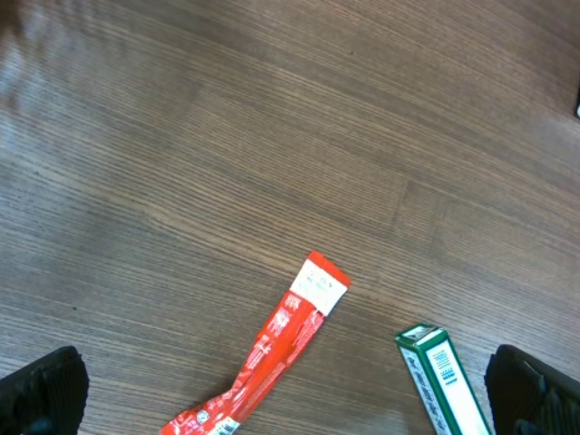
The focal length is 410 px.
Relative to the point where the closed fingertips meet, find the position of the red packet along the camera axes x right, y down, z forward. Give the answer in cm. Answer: (-5.1, 8.7, 14.3)
